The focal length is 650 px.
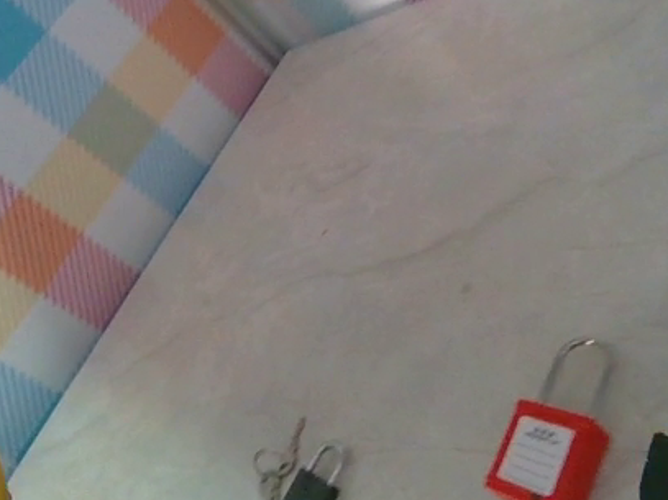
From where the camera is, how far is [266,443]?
445 millimetres

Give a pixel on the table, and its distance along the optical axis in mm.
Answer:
[583, 128], 420 mm

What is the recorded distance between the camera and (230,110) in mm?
907

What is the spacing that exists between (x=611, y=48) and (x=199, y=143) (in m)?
0.573

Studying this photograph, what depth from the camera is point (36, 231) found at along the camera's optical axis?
0.747 meters

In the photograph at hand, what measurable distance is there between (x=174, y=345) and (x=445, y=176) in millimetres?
307

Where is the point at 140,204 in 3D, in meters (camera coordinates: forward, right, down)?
(0.826, -0.251, -0.060)

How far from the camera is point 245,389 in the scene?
499 millimetres

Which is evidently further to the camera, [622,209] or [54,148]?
[54,148]

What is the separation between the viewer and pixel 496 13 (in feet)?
1.895

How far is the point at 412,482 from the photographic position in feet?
1.146

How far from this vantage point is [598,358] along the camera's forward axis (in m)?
0.321

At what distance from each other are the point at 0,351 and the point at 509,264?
598 millimetres

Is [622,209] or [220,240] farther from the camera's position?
[220,240]

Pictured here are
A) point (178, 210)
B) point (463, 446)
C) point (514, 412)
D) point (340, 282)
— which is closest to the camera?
point (514, 412)

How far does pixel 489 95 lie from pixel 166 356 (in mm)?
376

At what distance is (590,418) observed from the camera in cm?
28.5

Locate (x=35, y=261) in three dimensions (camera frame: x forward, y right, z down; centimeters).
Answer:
(74.7, -35.2, 1.4)
